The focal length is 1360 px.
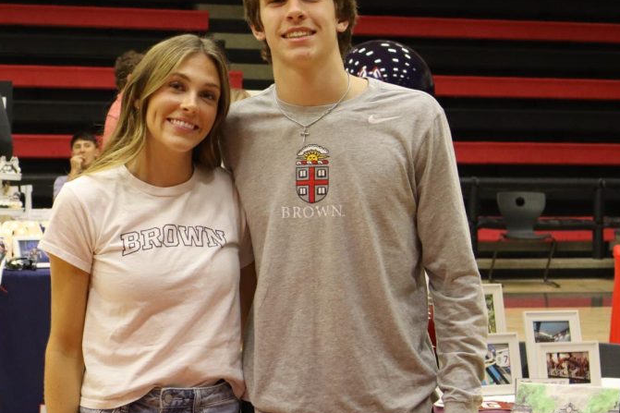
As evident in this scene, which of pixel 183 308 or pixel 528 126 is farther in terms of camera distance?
pixel 528 126

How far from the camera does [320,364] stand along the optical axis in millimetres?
2043

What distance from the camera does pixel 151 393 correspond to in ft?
6.77

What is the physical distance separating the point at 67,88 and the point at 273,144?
10.2 metres

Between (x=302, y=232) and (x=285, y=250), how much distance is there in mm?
38

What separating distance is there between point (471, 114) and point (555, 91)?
1.01 metres

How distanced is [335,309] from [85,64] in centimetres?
1056

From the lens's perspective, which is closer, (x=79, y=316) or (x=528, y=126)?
(x=79, y=316)

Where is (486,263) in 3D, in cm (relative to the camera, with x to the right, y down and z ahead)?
(149, 48, 1146)

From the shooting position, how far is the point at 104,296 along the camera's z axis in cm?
208

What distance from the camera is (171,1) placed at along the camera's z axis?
13031mm

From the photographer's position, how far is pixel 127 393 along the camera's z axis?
2.05m

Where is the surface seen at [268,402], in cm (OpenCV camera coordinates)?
(-6, 30, 205)

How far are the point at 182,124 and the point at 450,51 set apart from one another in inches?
435

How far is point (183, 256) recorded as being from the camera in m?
2.06

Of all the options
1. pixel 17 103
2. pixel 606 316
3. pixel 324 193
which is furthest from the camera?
pixel 17 103

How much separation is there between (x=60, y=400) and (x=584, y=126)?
11085 millimetres

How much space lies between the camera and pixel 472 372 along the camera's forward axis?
2.10m

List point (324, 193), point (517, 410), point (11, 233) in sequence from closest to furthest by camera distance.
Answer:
1. point (324, 193)
2. point (517, 410)
3. point (11, 233)

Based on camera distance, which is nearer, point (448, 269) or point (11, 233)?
point (448, 269)

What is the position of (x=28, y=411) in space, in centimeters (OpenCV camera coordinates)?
(-121, 88, 579)

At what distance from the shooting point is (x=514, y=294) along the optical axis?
1027 centimetres

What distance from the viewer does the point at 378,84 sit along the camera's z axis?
7.10 ft
